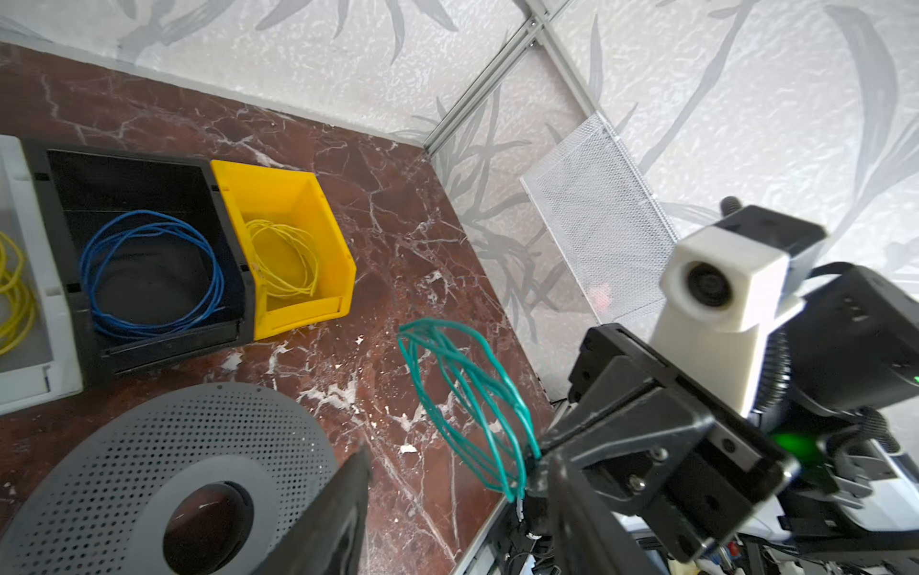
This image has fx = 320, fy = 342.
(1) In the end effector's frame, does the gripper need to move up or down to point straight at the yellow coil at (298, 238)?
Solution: down
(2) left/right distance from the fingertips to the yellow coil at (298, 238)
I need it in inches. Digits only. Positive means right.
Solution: -8.5
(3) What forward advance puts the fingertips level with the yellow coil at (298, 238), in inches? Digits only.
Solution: 14.4
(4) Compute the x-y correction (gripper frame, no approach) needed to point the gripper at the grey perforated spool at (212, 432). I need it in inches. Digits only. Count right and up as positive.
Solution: (-7.7, -5.0)
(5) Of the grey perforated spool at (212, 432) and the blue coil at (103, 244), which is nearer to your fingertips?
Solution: grey perforated spool
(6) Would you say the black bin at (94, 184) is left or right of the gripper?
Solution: left
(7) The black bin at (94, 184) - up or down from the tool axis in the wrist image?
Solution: up
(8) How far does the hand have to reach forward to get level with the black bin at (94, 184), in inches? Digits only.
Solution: 9.7
